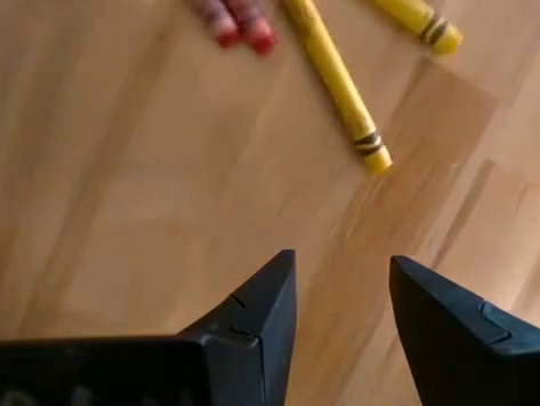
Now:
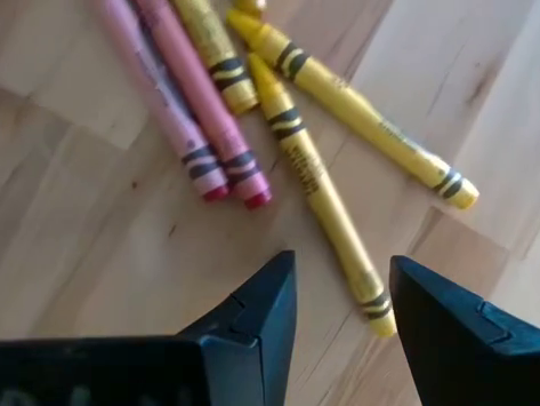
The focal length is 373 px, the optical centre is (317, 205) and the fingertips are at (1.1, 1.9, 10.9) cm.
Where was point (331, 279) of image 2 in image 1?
[329, 126]
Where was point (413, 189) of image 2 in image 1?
[402, 40]
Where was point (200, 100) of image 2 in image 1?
out of view
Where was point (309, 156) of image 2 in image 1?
[306, 6]
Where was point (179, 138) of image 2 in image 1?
out of view
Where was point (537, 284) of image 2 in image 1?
[523, 130]
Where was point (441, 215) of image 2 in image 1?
[428, 65]
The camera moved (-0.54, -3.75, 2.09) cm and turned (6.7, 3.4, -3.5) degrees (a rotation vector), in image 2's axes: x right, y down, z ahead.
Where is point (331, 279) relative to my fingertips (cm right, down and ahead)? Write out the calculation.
Same point in image 1: (329, 126)
Lens distortion: small
Without the rotation = (329, 126) rotated by (-6.7, -3.4, 3.5) degrees = (310, 171)
Disparity in y = 171 − 279 = -108 px
Pixels from centre = 171 − 205 = -34 px
Depth = (focal length × move down − pixels from centre × move ahead) ÷ disparity = (373 × (-3.75) − (-34) × 2.09) ÷ (-108) = (-1398.75 − (-71.06)) ÷ (-108) = -1327.69 ÷ (-108) = 12.3 cm
Right of the camera = (x − centre x) × depth ÷ focal length = (331 − 317) × 12.3 ÷ 373 = 0.5 cm
Down from the camera = (y − centre y) × depth ÷ focal length = (279 − 205) × 12.3 ÷ 373 = 2.4 cm
From the fingertips = (right, down, depth) − fingertips = (0.5, 2.4, 12.3) − (1.1, 1.9, 10.9) = (-0.6, 0.5, 1.4) cm
If I closed now, would that point be between the fingertips? maybe
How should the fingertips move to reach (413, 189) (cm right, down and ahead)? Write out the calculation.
Same point in image 1: (402, 40)
Lens distortion: small
Without the rotation = (402, 40) rotated by (-6.7, -3.4, 3.5) degrees = (384, 96)
Disparity in y = 96 − 189 = -93 px
Pixels from centre = 96 − 205 = -109 px
Depth = (focal length × move down − pixels from centre × move ahead) ÷ disparity = (373 × (-3.75) − (-109) × 2.09) ÷ (-93) = (-1398.75 − (-227.81)) ÷ (-93) = -1170.94 ÷ (-93) = 12.6 cm
Right of the camera = (x − centre x) × depth ÷ focal length = (413 − 317) × 12.6 ÷ 373 = 3.2 cm
Down from the camera = (y − centre y) × depth ÷ focal length = (189 − 205) × 12.6 ÷ 373 = -0.5 cm
From the fingertips = (right, down, depth) − fingertips = (3.2, -0.5, 12.6) − (1.1, 1.9, 10.9) = (2.1, -2.4, 1.7) cm
If I closed now, would that point be between the fingertips? no
